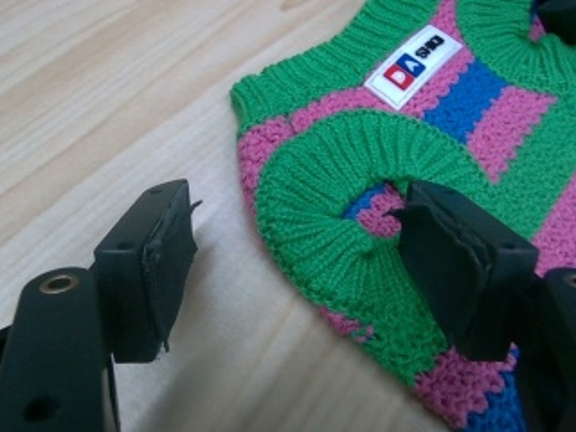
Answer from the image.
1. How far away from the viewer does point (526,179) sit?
4.2 inches
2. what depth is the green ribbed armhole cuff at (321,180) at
3.9 inches
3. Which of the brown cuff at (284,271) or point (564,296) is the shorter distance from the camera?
Not in frame
